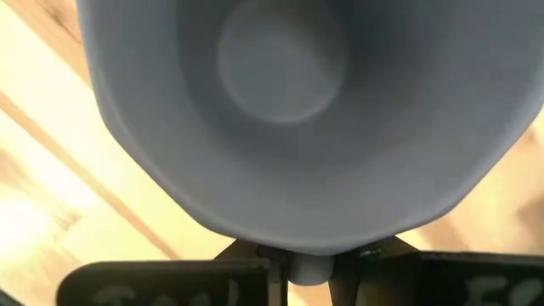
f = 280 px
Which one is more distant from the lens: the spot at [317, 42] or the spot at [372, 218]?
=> That would be the spot at [317, 42].
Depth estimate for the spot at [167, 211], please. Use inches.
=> The camera is 6.5 inches from the spot at [167, 211].
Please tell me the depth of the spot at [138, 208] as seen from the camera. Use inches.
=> Looks like 6.4 inches.
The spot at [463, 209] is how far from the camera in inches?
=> That's 6.7 inches.
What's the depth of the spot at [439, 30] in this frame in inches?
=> Its depth is about 3.3 inches.
